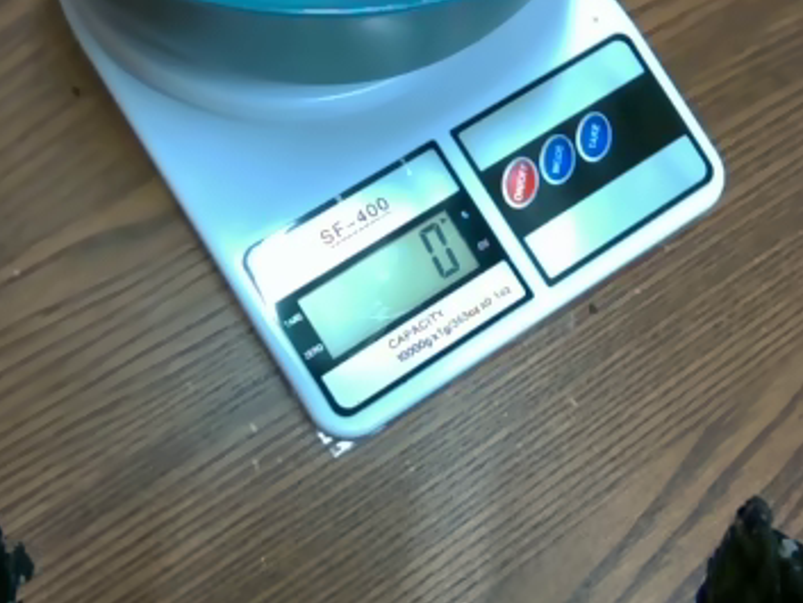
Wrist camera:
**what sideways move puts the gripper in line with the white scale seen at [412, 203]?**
0.5 inches right

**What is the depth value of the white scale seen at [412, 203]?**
8.6 inches

